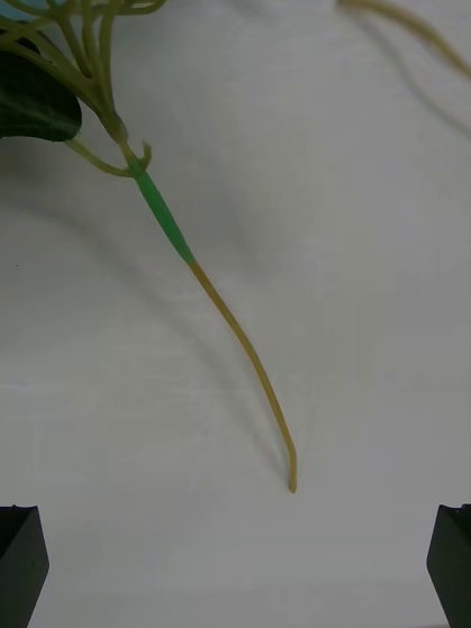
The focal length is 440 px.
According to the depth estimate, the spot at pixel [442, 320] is 219 millimetres from the camera.
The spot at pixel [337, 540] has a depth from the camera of 247 millimetres.
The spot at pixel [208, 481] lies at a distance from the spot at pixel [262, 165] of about 137 millimetres.
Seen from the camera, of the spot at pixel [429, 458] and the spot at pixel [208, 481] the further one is the spot at pixel [429, 458].
